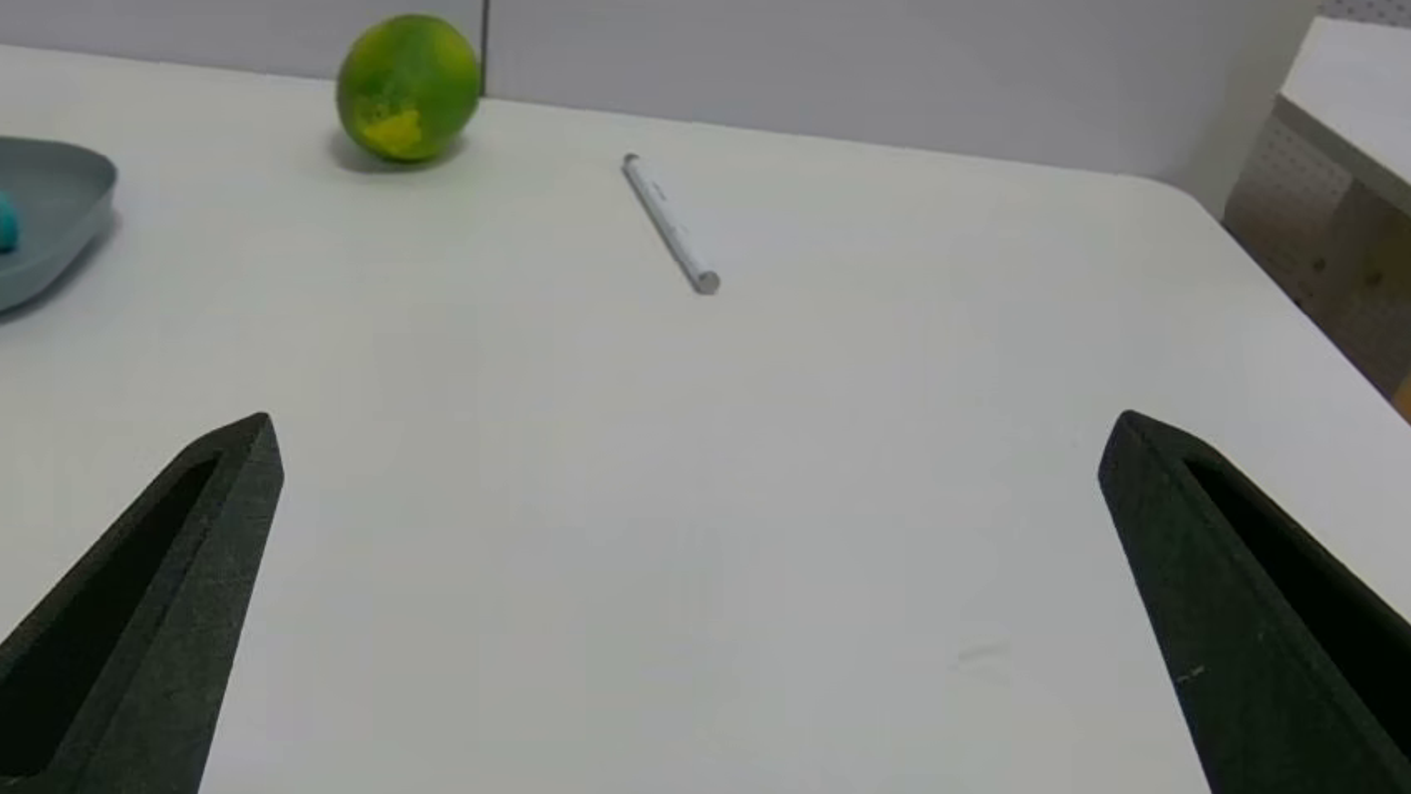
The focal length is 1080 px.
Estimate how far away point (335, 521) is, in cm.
31.2
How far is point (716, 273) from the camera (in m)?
0.46
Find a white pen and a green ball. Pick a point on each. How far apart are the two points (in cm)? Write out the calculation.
White pen: pixel (699, 273), depth ~ 45.0 cm
Green ball: pixel (411, 74), depth ~ 49.2 cm
Gap in the image plane ~ 16.2 cm
Depth gap = 49.2 - 45.0 = 4.2 cm
Total distance = sqrt(gap in the image plane**2 + depth gap**2) = sqrt(16.2**2 + 4.2**2) = 16.7 cm
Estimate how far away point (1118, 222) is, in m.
0.56
